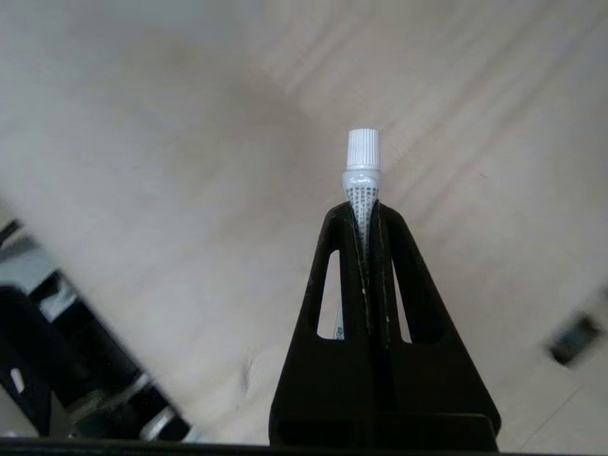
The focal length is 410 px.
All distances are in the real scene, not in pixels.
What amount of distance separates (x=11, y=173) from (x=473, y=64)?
7.63 inches

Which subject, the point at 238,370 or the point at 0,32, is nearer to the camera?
the point at 238,370

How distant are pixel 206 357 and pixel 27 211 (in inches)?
3.78

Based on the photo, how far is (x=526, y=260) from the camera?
14.6 centimetres

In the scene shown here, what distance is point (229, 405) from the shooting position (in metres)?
0.15

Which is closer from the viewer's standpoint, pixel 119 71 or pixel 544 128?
pixel 544 128

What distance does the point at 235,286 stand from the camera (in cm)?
15.7

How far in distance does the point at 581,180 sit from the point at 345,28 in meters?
0.11

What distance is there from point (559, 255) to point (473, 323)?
4.1 centimetres

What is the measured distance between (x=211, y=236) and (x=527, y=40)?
144 mm

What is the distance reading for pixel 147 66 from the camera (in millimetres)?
175

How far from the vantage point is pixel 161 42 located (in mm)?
176

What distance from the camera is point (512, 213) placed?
5.80 inches

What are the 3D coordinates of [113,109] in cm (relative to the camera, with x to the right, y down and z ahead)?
(-7.9, -5.0, 17.4)

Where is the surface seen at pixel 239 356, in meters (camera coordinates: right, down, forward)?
(-0.024, 0.048, 0.153)

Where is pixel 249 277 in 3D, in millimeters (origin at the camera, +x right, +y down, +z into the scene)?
(-20, 19, 157)

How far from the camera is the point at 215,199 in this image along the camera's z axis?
163 millimetres

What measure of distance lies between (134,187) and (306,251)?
0.246ft

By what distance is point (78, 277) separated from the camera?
0.542 feet

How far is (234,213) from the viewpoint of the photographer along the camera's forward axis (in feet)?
0.53
